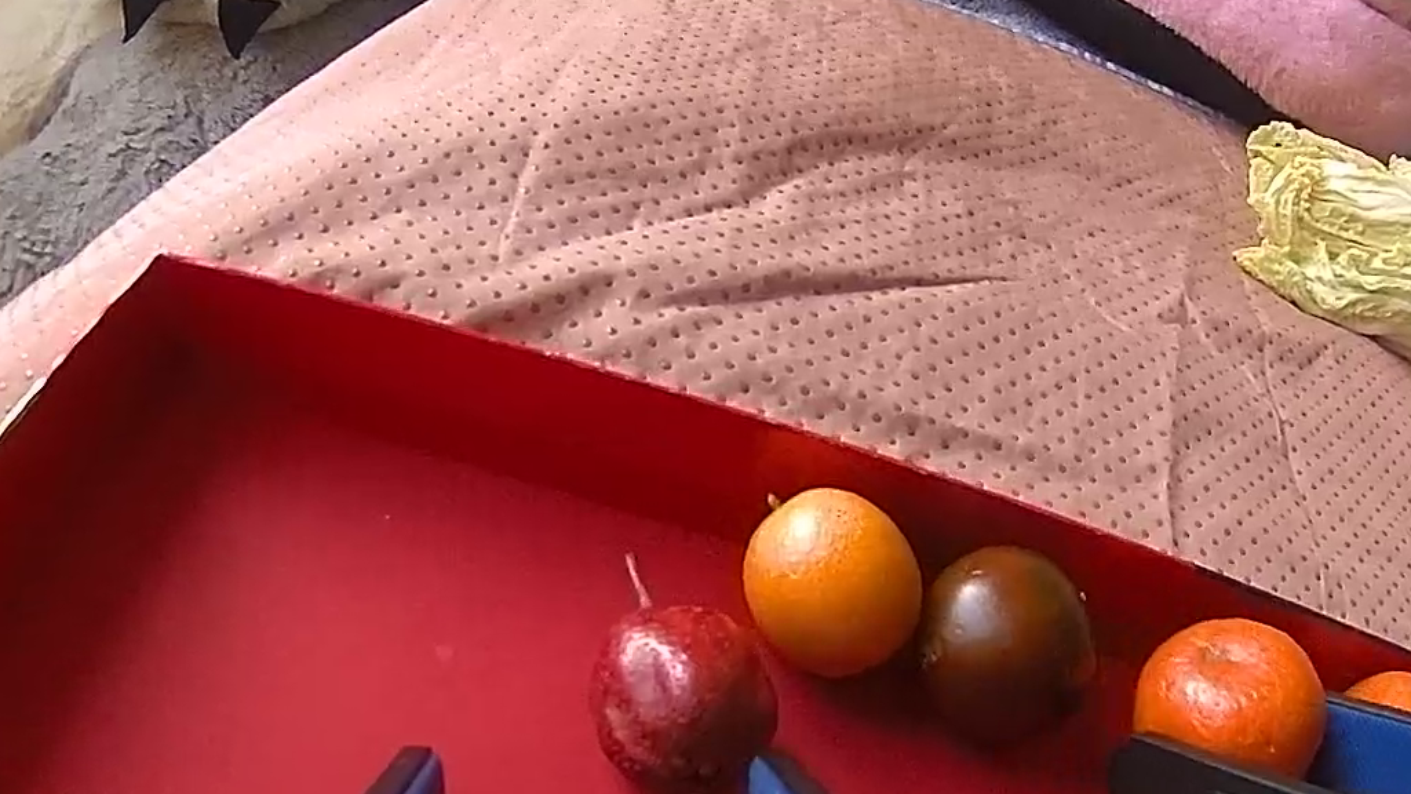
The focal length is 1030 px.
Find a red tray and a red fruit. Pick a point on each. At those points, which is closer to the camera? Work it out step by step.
Red tray: pixel (250, 557), depth ≈ 19.3 cm
Red fruit: pixel (682, 695), depth ≈ 16.2 cm
Comparison: 16.2 < 19.3
Answer: red fruit
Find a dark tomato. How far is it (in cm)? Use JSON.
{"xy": [1007, 647], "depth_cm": 18.1}
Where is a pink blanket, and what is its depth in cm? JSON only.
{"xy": [717, 199], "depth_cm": 28.9}
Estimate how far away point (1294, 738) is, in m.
0.16
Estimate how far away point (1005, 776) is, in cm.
19.3
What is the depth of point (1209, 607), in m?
0.20
